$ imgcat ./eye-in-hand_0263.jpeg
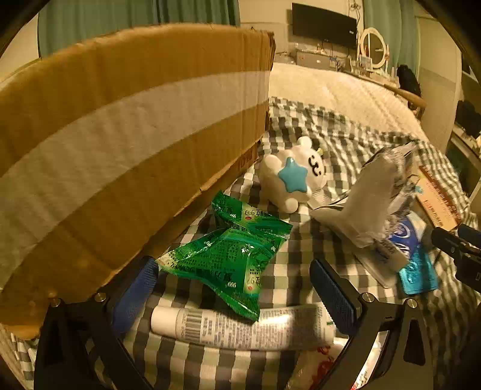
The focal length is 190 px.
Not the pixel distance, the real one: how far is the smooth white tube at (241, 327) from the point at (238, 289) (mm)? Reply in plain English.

The estimated distance from the point at (238, 289) to the smooth white tube at (241, 327) is 24 mm.

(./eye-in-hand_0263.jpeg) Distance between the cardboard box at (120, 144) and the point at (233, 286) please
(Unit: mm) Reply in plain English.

The distance from the cardboard box at (120, 144) to the point at (233, 286) is 87 mm.

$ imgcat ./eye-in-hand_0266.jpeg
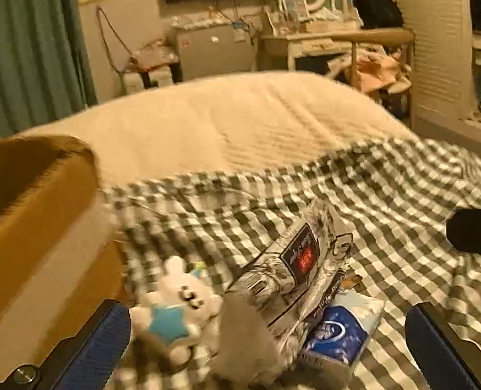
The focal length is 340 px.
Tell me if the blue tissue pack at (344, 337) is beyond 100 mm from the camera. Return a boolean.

True

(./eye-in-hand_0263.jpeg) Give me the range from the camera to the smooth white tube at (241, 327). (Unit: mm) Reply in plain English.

The distance between the lens and the smooth white tube at (241, 327) is 88 mm.

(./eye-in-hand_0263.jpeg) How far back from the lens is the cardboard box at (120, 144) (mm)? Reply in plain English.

In camera coordinates, the cardboard box at (120, 144) has a depth of 57 mm.

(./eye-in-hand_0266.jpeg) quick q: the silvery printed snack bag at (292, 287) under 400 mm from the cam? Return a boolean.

True

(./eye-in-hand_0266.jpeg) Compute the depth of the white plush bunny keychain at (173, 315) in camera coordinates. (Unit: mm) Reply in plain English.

The depth of the white plush bunny keychain at (173, 315) is 208 mm.

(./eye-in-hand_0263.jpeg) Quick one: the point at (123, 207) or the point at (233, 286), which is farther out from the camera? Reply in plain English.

Between the point at (233, 286) and the point at (123, 207), the object deeper in the scene is the point at (233, 286).

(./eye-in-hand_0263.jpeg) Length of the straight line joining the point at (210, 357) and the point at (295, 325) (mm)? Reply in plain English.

The direct distance between the point at (210, 357) and the point at (295, 325) works out to 54 mm.

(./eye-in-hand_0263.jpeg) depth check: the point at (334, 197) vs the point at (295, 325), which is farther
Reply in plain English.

Between the point at (334, 197) and the point at (295, 325), the one lying at greater depth is the point at (334, 197).

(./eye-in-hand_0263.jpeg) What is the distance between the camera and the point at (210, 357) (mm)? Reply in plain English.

In camera coordinates, the point at (210, 357) has a depth of 82 mm.

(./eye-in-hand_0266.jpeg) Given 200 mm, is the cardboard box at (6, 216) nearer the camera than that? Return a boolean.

True

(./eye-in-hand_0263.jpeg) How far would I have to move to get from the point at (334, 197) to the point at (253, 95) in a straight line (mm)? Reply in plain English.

The estimated distance from the point at (253, 95) to the point at (334, 197) is 123 mm.

